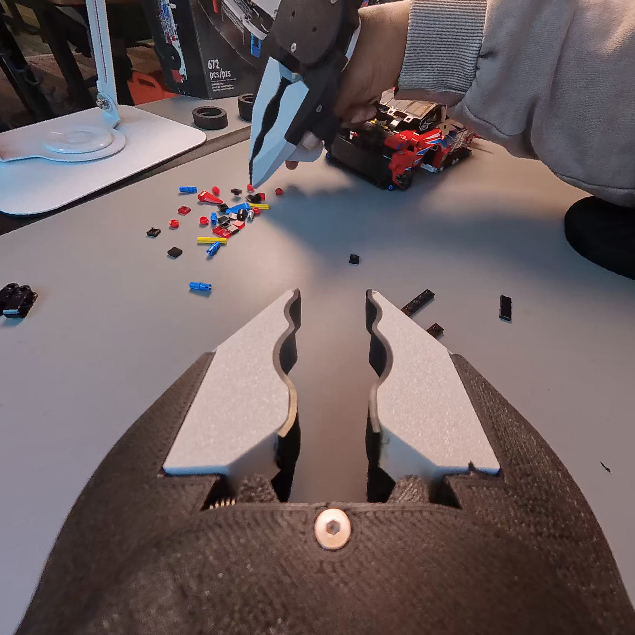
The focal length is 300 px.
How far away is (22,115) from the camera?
1.818 metres

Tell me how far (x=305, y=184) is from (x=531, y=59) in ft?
0.711

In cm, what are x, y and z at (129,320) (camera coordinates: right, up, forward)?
(-12.3, -0.3, 20.8)

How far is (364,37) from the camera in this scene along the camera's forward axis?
0.803 ft

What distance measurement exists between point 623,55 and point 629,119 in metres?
0.044

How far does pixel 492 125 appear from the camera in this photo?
27.2 centimetres

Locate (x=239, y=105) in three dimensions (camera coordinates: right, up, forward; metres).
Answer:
(-0.106, 0.292, 0.430)

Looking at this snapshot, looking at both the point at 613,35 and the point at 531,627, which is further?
the point at 613,35

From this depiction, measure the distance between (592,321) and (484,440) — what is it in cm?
24.6

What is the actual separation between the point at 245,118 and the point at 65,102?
1883 mm

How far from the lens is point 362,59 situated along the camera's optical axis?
25.1 centimetres

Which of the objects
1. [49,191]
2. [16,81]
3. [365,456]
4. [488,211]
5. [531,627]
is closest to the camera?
[531,627]

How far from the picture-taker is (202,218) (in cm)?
27.8

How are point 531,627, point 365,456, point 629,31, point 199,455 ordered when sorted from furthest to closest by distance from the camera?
point 629,31
point 365,456
point 199,455
point 531,627

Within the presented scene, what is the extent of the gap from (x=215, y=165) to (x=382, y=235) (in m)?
0.209

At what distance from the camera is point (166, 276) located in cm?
23.6

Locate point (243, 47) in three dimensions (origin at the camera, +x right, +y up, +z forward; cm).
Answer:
(-10.6, 39.4, 45.6)

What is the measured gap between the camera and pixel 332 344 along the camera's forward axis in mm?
204

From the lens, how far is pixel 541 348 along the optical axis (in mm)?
210

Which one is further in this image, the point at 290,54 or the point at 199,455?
the point at 290,54

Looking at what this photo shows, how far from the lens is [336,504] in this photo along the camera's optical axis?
0.479ft

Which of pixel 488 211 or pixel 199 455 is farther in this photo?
pixel 488 211

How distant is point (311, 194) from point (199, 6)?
0.314 metres
